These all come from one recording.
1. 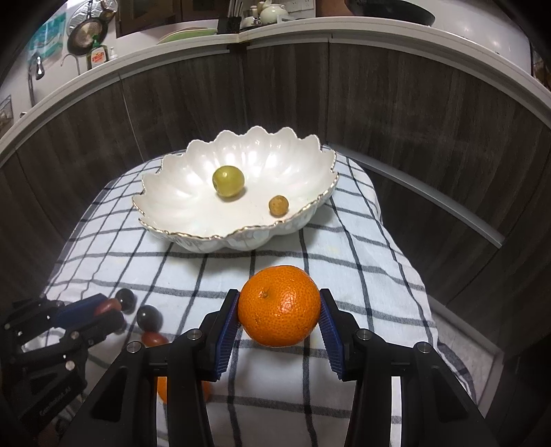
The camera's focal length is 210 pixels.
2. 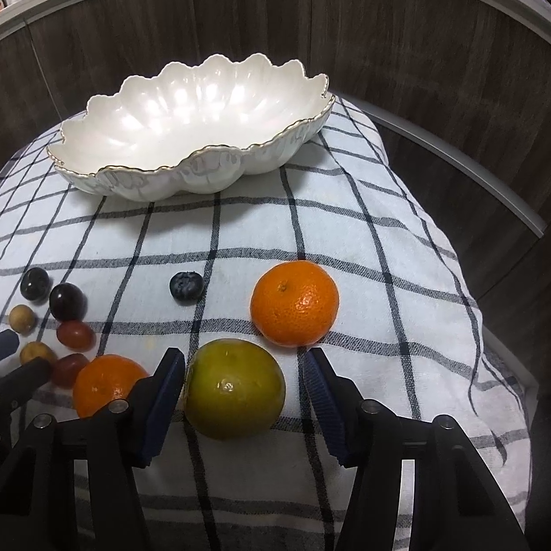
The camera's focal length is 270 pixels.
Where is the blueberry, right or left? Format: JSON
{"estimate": "left"}
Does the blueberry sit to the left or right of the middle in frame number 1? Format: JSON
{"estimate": "left"}
